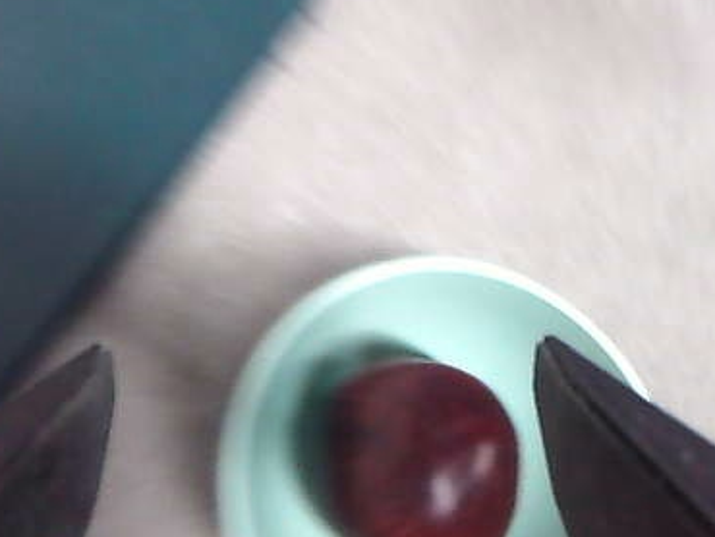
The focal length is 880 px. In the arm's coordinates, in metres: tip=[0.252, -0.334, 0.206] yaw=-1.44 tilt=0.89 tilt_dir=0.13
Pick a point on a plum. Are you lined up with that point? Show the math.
Plum: pixel (428, 468)
Spot straight below the gripper: (332, 520)
Gap right in the image ≈ 0.025 m
Gap up in the image ≈ 0.010 m
Image right, in the arm's axes = (cos(yaw), sin(yaw)) = (cos(-1.44), sin(-1.44)) = (0.130, -0.991)
Image up, in the arm's axes = (-sin(yaw), cos(yaw)) = (0.991, 0.130)
Move = gap right × image right + gap up × image up = 0.025 × (0.130, -0.991) + 0.010 × (0.991, 0.130) = (0.013, -0.023) m
Goal = tip + move = (0.252, -0.334) + (0.013, -0.023) = (0.265, -0.357) m
Length of the move = √(0.013² + (-0.023)²) = 0.026 m
Lined up (within 0.02 m)? 0.026 ≥ 0.02, so no
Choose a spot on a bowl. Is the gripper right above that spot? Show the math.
Bowl: pixel (267, 464)
Spot straight below the gripper: (332, 520)
Gap right in the image ≈ -0.020 m
Gap up in the image ≈ 0.019 m
Image right, in the arm's axes = (cos(yaw), sin(yaw)) = (cos(-1.44), sin(-1.44)) = (0.130, -0.991)
Image up, in the arm's axes = (-sin(yaw), cos(yaw)) = (0.991, 0.130)
Move = gap right × image right + gap up × image up = -0.020 × (0.130, -0.991) + 0.019 × (0.991, 0.130) = (0.016, 0.022) m
Goal = tip + move = (0.252, -0.334) + (0.016, 0.022) = (0.268, -0.312) m
Length of the move = √(0.016² + 0.022²) = 0.027 m
Lined up (within 0.02 m)? 0.027 ≥ 0.02, so no
